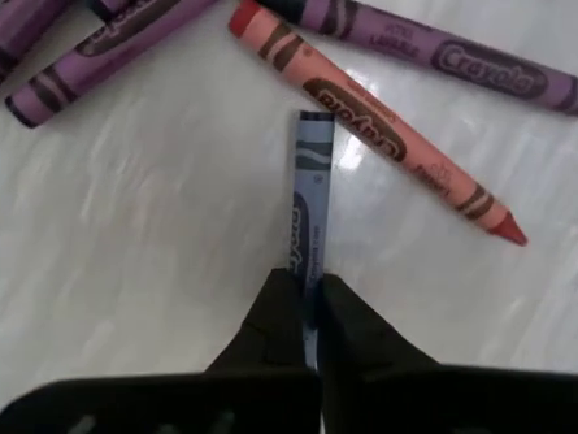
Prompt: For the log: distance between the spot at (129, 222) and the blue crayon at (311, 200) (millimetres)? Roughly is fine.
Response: The 3D distance between the spot at (129, 222) and the blue crayon at (311, 200) comes to 45 mm.

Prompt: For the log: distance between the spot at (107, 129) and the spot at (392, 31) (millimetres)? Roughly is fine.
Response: The 3D distance between the spot at (107, 129) and the spot at (392, 31) comes to 70 mm.

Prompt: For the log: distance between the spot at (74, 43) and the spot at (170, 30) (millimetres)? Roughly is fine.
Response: The 3D distance between the spot at (74, 43) and the spot at (170, 30) comes to 22 mm.

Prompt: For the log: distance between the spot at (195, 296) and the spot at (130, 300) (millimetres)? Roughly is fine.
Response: The 3D distance between the spot at (195, 296) and the spot at (130, 300) comes to 17 mm.

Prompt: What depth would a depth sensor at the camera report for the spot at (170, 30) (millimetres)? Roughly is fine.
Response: From the look of it, the spot at (170, 30) is 90 mm from the camera.

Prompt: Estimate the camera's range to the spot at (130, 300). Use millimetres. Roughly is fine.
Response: The spot at (130, 300) lies at roughly 108 mm from the camera.

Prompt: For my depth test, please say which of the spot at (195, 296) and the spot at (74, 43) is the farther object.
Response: From the camera's viewpoint, the farther of the spot at (195, 296) and the spot at (74, 43) is the spot at (195, 296).

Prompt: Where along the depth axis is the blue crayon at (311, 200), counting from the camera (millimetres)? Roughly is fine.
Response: The range from the camera to the blue crayon at (311, 200) is 103 mm.

